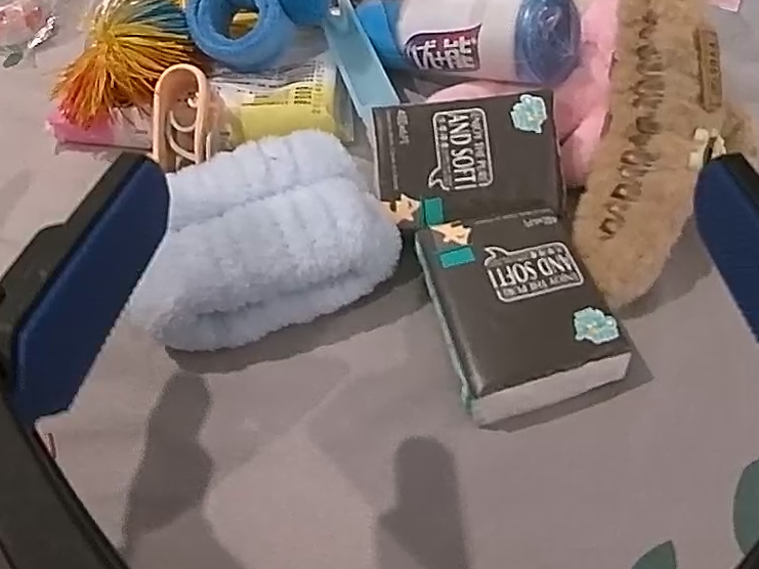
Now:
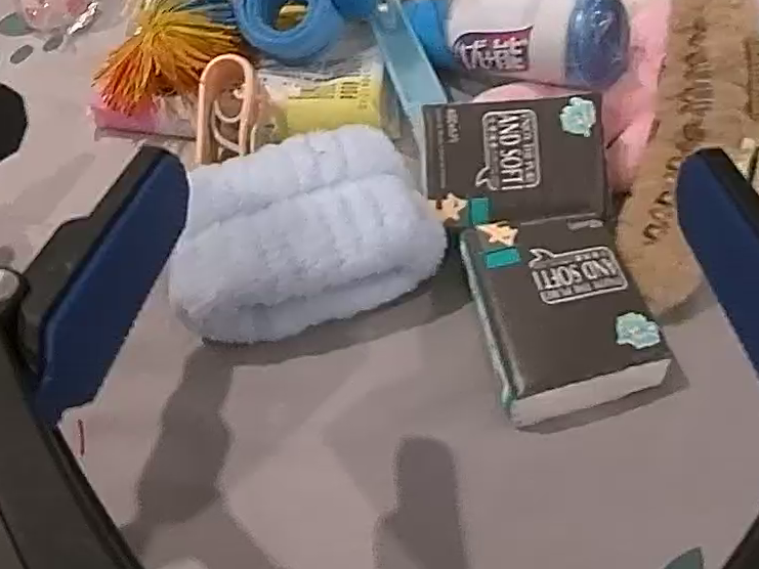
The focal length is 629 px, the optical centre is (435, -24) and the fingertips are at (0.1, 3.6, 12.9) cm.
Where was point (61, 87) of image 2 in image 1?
[21, 103]
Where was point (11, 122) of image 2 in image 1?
out of view
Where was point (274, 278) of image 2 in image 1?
[229, 285]
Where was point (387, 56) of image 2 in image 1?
[339, 60]
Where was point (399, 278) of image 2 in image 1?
[356, 281]
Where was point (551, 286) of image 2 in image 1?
[506, 283]
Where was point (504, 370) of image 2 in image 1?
[462, 370]
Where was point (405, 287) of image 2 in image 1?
[362, 289]
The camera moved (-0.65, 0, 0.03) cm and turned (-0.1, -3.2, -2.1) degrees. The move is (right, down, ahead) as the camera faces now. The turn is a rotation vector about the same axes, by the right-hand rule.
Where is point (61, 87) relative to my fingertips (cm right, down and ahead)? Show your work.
Same point in image 1: (21, 103)
Lens distortion: too large to triangulate
Depth by eye ≈ 27.1 cm
Right of the camera ≈ -18.7 cm
Down from the camera ≈ 5.6 cm
Offset = (right, down, depth) − fingertips = (-18.7, 5.6, 27.1) − (0.1, 3.6, 12.9) = (-18.8, 2.0, 14.2) cm
Would the fingertips close on that exact spot? no
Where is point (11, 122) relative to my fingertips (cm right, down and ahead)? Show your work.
Same point in image 1: out of view, so can't triangulate
Depth by eye ≈ 12.4 cm
Right of the camera ≈ -10.3 cm
Down from the camera ≈ 3.5 cm
Offset = (right, down, depth) − fingertips = (-10.3, 3.5, 12.4) − (0.1, 3.6, 12.9) = (-10.4, -0.1, -0.5) cm
Would the fingertips close on that exact spot? no
